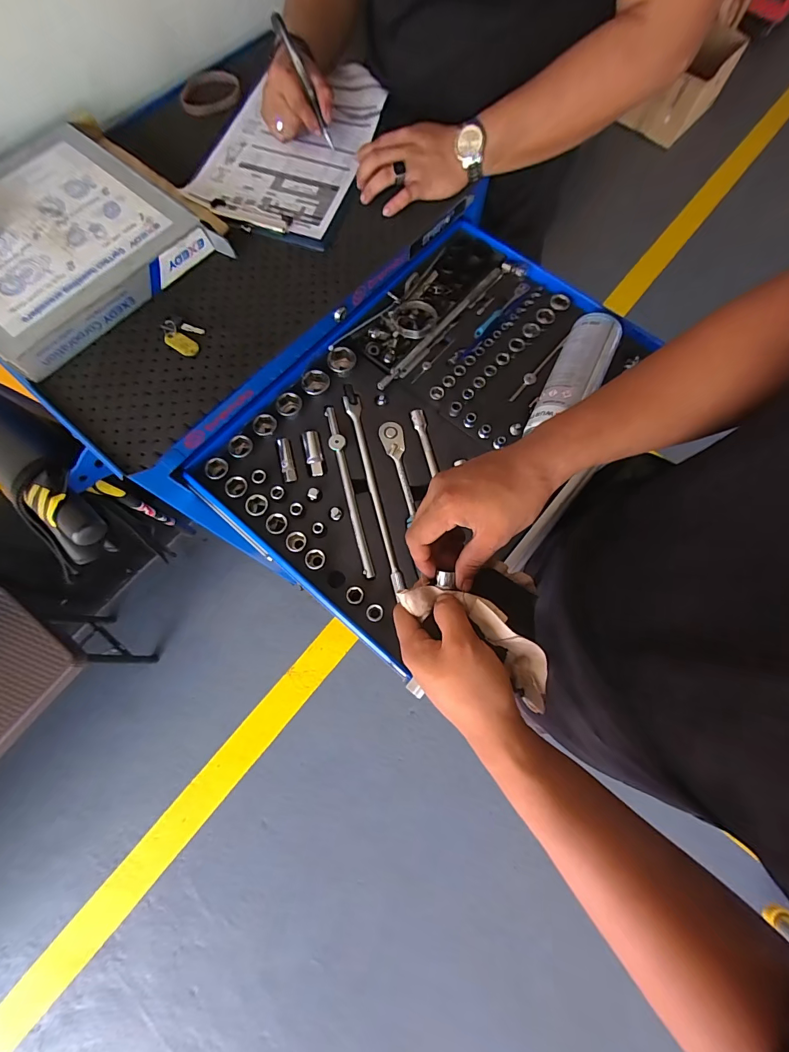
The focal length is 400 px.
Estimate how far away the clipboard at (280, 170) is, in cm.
58.7
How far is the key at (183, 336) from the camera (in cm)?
49.4
